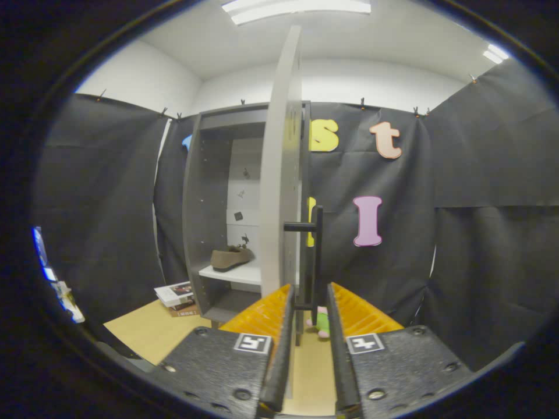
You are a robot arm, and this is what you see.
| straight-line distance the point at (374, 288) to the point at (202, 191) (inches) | 42 |
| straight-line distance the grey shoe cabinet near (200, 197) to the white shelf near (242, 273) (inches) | 13 |
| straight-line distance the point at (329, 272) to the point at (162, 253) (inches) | 44 |
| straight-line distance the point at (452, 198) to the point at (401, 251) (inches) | 18 |
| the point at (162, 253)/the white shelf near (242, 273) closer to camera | white shelf near (242, 273) |
